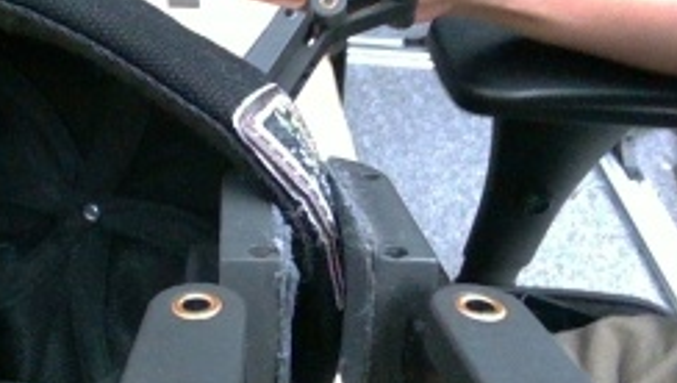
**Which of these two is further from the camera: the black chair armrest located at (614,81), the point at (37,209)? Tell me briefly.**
The black chair armrest located at (614,81), it's more distant.

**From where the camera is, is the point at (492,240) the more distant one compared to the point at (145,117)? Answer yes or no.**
Yes

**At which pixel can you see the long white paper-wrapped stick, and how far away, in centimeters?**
I can't tell, because I don't see any long white paper-wrapped stick.

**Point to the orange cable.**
This photo doesn't show any orange cable.

